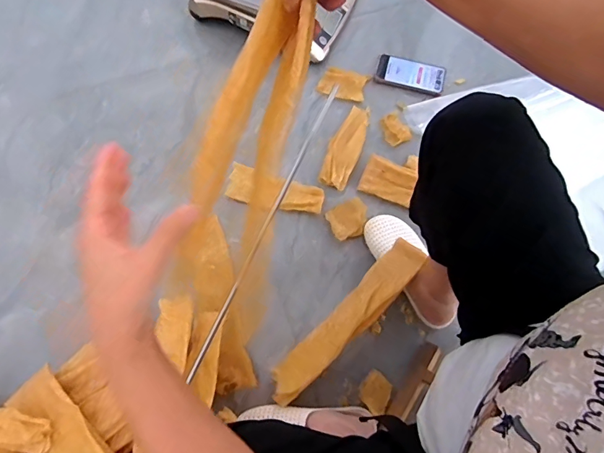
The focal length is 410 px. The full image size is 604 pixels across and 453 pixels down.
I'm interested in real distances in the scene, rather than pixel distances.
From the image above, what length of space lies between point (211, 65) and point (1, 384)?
0.774m

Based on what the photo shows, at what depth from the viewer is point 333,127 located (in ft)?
3.014

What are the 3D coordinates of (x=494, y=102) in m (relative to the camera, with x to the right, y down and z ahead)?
(0.203, -0.131, 0.436)

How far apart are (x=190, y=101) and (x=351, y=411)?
72.6cm

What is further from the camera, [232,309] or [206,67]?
[206,67]

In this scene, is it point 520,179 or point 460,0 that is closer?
point 460,0

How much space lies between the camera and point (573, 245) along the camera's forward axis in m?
0.442

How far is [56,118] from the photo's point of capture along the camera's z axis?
34.97 inches

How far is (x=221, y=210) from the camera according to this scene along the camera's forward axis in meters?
0.843

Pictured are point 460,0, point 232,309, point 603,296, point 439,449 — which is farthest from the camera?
point 232,309

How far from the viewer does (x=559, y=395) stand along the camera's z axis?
0.867 ft

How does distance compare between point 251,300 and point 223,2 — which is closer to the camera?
point 251,300

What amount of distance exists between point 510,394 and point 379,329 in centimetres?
48.1

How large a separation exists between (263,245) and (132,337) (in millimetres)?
548

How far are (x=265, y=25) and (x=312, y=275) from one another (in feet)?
1.851

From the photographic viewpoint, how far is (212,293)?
30.72 inches

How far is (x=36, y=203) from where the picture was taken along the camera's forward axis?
0.846 metres

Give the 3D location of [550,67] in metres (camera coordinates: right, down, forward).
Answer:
(0.209, -0.134, 0.347)

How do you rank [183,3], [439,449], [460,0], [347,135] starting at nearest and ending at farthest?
1. [460,0]
2. [439,449]
3. [347,135]
4. [183,3]

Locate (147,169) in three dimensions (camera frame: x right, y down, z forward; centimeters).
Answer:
(-32.3, -11.9, 86.2)

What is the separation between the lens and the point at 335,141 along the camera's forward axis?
0.861 metres

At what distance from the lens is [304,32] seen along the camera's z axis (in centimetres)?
32.1

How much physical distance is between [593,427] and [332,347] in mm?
490
